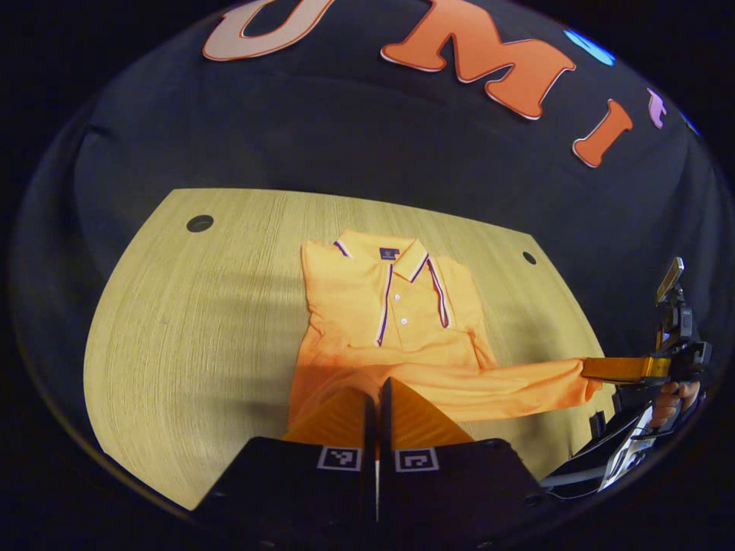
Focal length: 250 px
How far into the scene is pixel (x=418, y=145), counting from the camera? Depth: 44.2 centimetres.
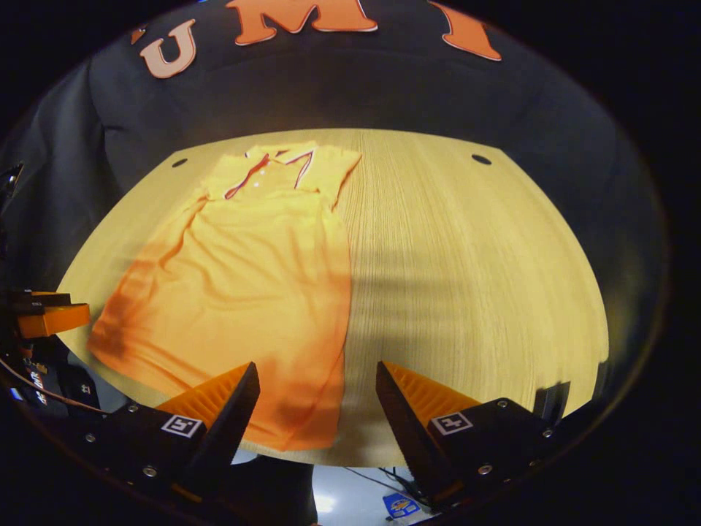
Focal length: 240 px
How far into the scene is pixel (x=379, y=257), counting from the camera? Depth: 26.5 centimetres.
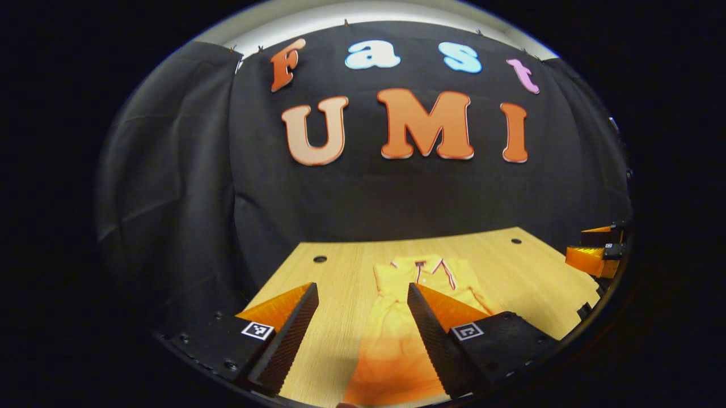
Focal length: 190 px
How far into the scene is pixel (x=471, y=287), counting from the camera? Depth: 39.7 centimetres.
